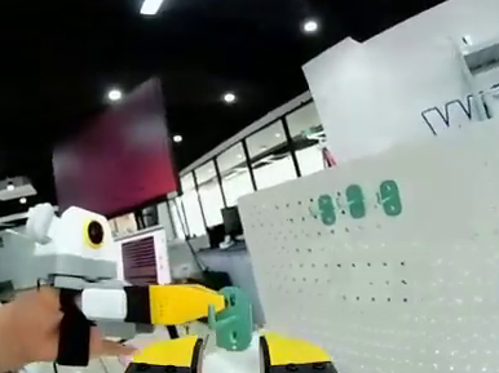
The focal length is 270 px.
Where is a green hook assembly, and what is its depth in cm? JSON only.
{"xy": [234, 322], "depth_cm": 16.7}
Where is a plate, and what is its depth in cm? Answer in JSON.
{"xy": [459, 265], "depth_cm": 22.5}
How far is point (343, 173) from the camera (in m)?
0.343
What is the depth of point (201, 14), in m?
2.173
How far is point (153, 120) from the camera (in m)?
0.693
